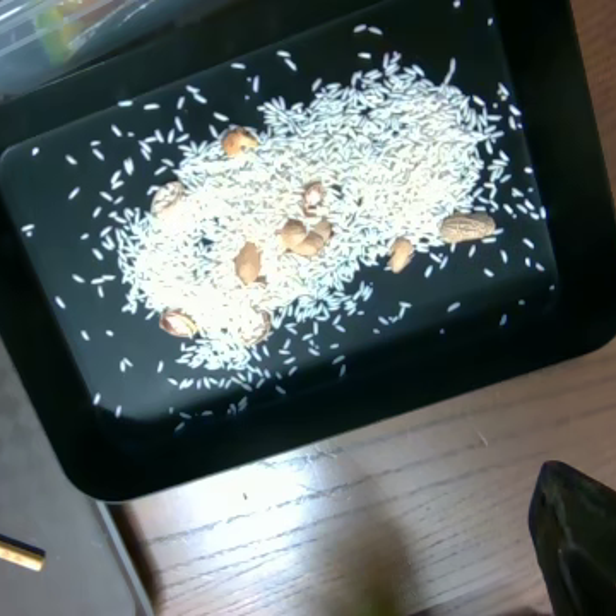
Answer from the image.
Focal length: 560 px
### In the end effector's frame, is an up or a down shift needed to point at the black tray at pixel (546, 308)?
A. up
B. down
B. down

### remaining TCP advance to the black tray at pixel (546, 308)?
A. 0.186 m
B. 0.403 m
A. 0.186 m

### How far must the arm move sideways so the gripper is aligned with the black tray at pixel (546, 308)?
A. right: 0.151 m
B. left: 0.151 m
A. right: 0.151 m

